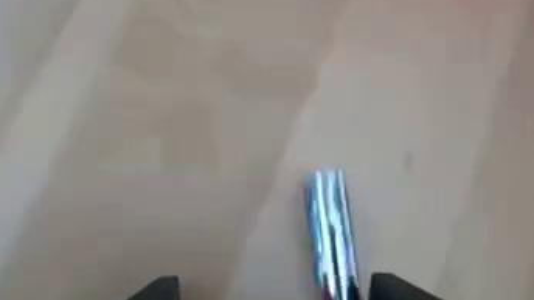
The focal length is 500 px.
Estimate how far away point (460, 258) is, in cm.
12.7
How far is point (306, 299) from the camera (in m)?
0.120
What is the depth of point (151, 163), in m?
0.119
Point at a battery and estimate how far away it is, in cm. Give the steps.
Pixel: (332, 263)
Edges: (313, 270), (355, 265)
Span in the image = sqrt((355 - 313)**2 + (270 - 265)**2) = 42 px
Physical span ~ 1.0 cm
Depth = focal length * physical span / span in the image = 500 * 1.0 / 42 = 11.9 cm
